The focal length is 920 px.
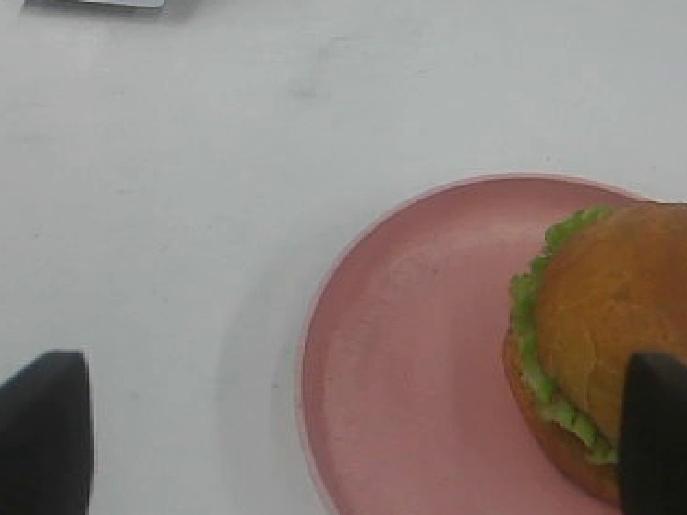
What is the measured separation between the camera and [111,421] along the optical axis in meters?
0.382

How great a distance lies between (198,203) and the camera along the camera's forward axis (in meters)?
0.447

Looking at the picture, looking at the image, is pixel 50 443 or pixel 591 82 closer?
pixel 50 443

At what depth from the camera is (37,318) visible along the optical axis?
0.409 metres

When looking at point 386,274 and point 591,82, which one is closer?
point 386,274

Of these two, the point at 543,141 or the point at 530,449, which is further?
the point at 543,141

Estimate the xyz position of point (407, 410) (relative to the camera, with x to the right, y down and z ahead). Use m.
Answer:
(0.026, 0.062, 0.382)

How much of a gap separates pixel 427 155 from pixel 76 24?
0.217 metres

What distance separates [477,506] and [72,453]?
10.68 inches

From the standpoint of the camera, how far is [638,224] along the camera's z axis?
0.312 m

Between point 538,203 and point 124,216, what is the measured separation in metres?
0.195

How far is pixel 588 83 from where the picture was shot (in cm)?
50.7

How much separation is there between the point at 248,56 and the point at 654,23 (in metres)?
0.243

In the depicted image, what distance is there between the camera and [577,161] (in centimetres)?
47.2

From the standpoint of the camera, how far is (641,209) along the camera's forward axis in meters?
0.321

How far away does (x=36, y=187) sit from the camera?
0.451 metres

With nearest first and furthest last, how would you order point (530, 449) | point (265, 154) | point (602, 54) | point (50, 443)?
point (50, 443)
point (530, 449)
point (265, 154)
point (602, 54)

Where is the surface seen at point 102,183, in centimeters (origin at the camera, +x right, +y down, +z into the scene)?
(-11.8, -3.6, 45.3)

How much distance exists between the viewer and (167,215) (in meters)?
0.443

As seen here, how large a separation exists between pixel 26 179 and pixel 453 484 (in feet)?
0.819

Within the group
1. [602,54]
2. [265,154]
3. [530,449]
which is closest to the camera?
[530,449]

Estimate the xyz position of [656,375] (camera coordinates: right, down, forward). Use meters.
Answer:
(0.037, 0.014, 0.112)

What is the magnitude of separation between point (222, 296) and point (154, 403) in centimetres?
5.7
